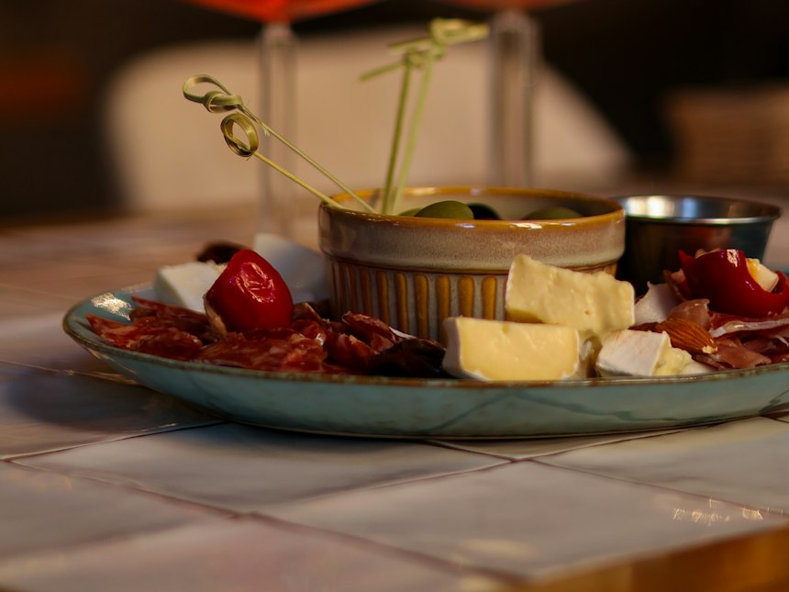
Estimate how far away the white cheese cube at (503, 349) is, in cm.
105.0
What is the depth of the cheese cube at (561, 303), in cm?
106.8
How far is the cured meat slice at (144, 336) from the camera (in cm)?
108.4
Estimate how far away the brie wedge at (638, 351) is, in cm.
105.6
